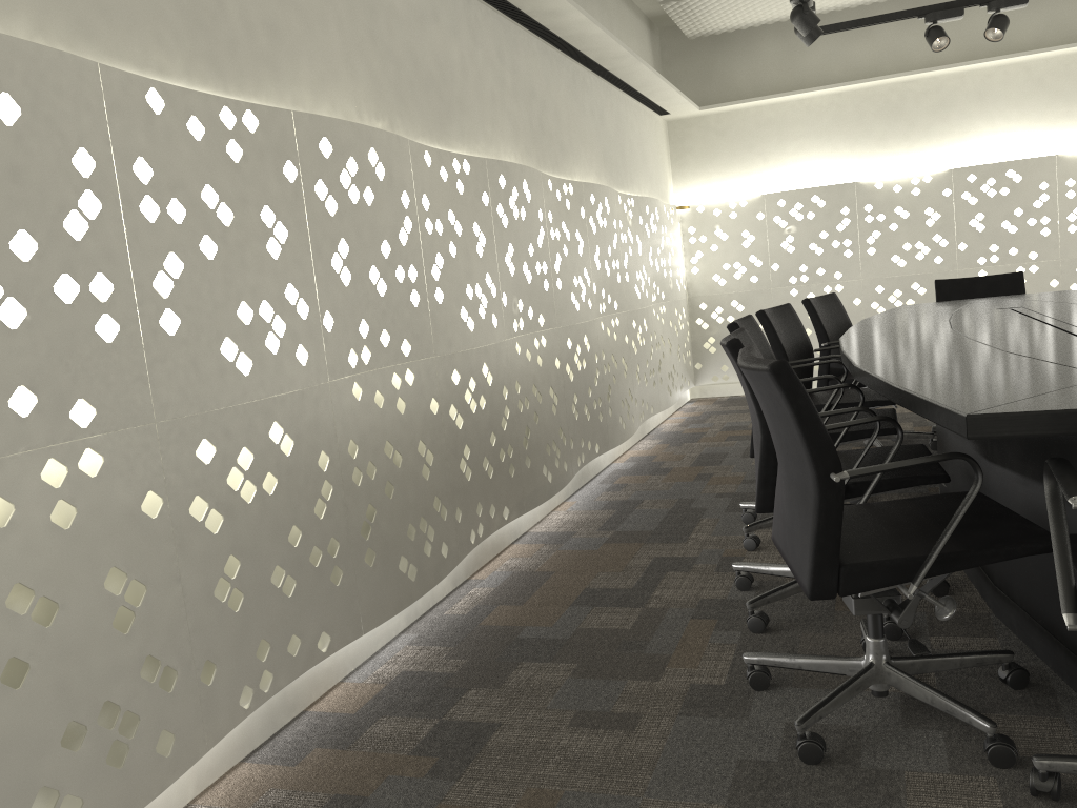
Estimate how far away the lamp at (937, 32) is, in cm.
460.8
